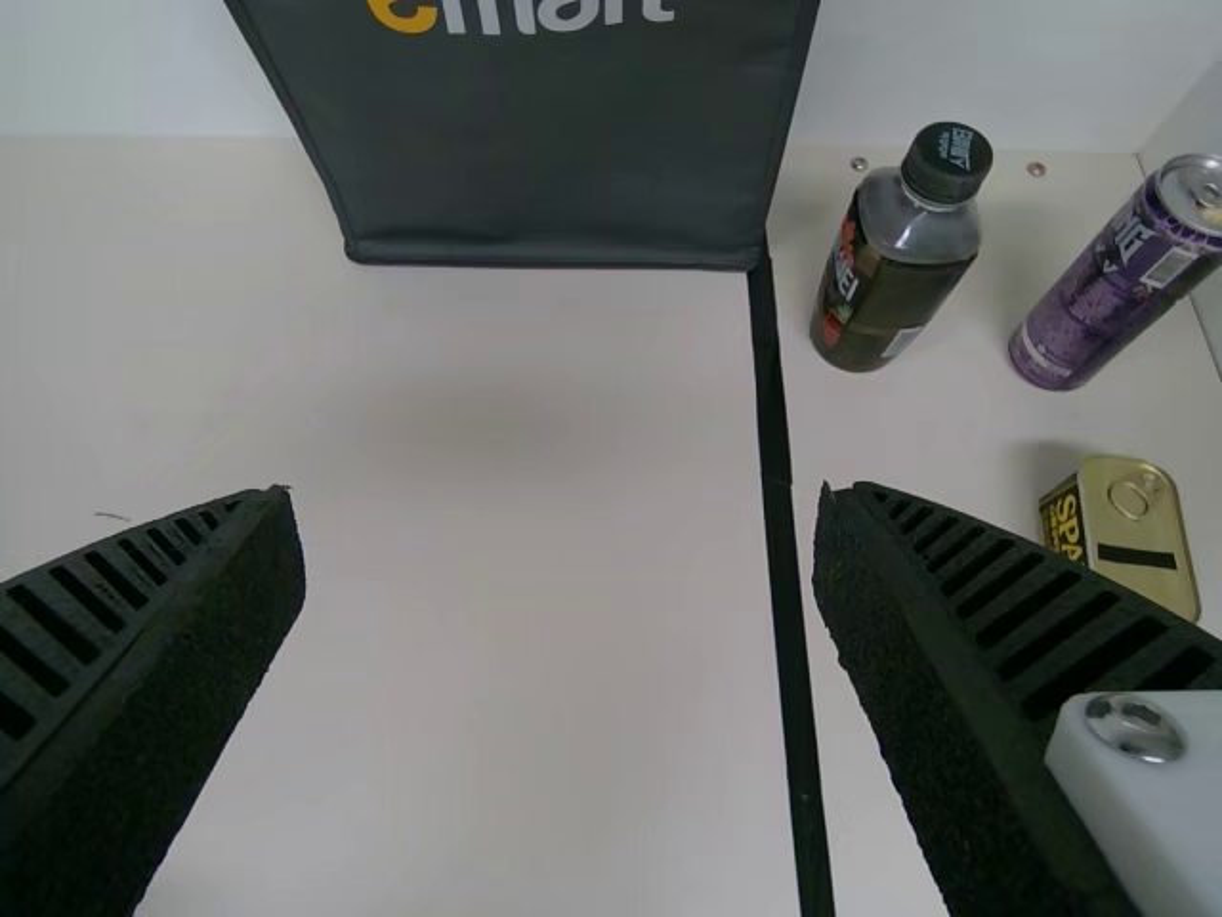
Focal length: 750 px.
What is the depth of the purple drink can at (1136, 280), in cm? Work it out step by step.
Physical span ~ 5.7 cm
Edges: (1094, 239), (1167, 311)
Span in the image = sqrt((1167 - 1094)**2 + (311 - 239)**2) = 103 px
Depth = focal length * physical span / span in the image = 750 * 5.7 / 103 = 41.5 cm
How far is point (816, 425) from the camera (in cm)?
49.4
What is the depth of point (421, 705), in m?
0.416
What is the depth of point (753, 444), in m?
0.487
